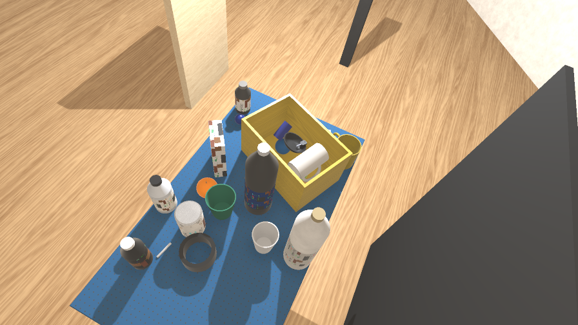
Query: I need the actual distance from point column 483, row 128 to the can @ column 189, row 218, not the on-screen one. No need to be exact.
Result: 2.52 meters
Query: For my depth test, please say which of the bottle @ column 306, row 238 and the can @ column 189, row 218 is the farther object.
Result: the can
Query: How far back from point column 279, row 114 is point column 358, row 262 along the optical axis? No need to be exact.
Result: 0.72 meters
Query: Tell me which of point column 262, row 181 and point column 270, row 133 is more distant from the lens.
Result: point column 270, row 133
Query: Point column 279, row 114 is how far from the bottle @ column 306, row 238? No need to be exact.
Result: 0.52 meters
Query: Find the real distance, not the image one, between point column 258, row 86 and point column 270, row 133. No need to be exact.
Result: 1.40 meters
